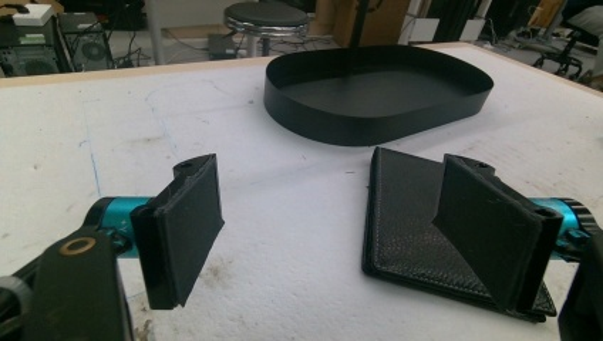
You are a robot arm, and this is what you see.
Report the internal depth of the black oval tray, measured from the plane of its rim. 2.8 cm
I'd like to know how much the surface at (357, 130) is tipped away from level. 86 degrees
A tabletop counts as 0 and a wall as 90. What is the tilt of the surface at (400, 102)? 0 degrees
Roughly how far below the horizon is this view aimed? 38 degrees
